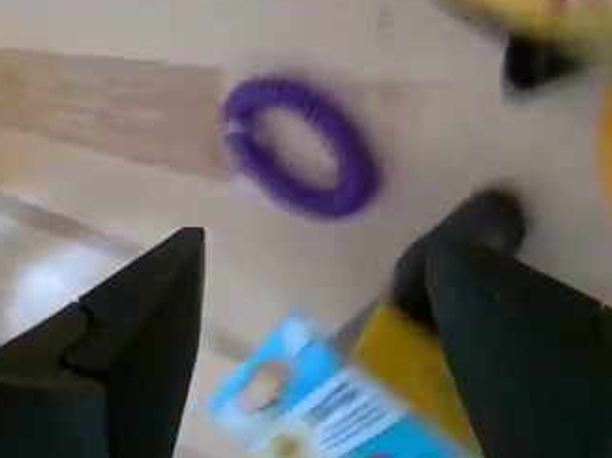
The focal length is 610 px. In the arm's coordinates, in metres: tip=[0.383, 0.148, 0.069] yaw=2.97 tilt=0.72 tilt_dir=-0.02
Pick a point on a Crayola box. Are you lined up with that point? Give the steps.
Crayola box: pixel (306, 413)
Going straight down, the gripper lands at: (492, 120)
Error right in the image ≈ -0.022 m
Error up in the image ≈ -0.086 m
Image right, in the arm's axes = (cos(yaw), sin(yaw)) = (cos(2.97), sin(2.97)) = (-0.985, 0.171)
Image up, in the arm's axes = (-sin(yaw), cos(yaw)) = (-0.171, -0.985)
Move = error right × image right + error up × image up = -0.022 × (-0.985, 0.171) + (-0.086) × (-0.171, -0.985) = (0.036, 0.081) m
New position = tip + move = (0.383, 0.148) + (0.036, 0.081) = (0.419, 0.229) m
Distance to move = √(0.036² + 0.081²) = 0.089 m
Lined up (within 0.02 m)? 0.089 ≥ 0.02, so no
